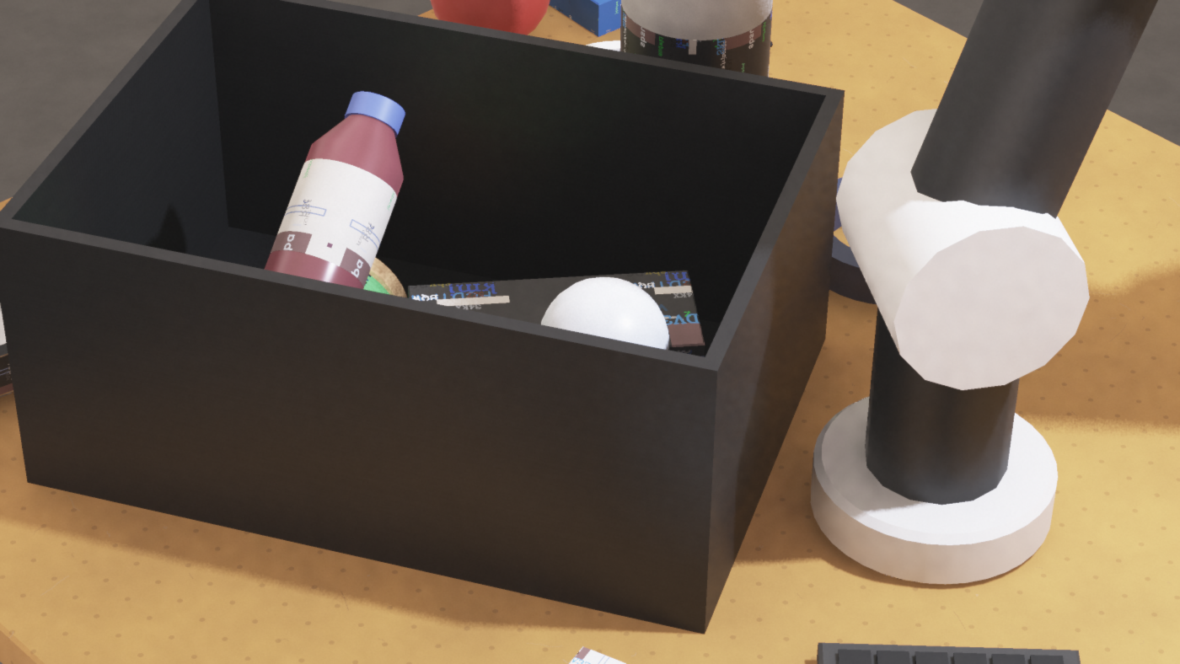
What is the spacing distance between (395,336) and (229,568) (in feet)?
0.581

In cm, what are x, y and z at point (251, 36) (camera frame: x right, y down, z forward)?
(-19.5, -17.0, 157.3)

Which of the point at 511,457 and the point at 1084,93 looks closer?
the point at 1084,93

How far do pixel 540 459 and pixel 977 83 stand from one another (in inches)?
11.09

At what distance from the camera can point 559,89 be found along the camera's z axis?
152.8 cm

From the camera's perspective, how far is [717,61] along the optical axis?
156.0 centimetres

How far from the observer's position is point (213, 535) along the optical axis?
1.443 metres

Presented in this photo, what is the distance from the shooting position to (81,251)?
136.4 centimetres

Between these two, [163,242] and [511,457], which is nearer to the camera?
[511,457]

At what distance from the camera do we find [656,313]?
137.9cm

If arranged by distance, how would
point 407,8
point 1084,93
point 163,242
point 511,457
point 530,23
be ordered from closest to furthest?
point 1084,93 < point 511,457 < point 163,242 < point 530,23 < point 407,8

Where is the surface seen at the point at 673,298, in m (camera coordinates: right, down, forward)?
(0.044, -0.018, 1.462)

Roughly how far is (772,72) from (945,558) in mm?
508

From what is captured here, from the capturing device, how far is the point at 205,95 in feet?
5.212

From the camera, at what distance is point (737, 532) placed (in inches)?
56.04

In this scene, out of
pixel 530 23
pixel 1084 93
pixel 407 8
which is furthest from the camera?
pixel 407 8

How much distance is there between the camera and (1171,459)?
1.500 meters

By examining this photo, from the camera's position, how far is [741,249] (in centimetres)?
155.5

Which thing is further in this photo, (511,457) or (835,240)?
(835,240)

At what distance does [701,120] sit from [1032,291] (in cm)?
26.4

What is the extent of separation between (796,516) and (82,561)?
37.8cm

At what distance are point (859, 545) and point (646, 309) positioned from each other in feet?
0.563

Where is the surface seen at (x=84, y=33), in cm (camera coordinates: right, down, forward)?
(-66.3, -39.2, 358.4)
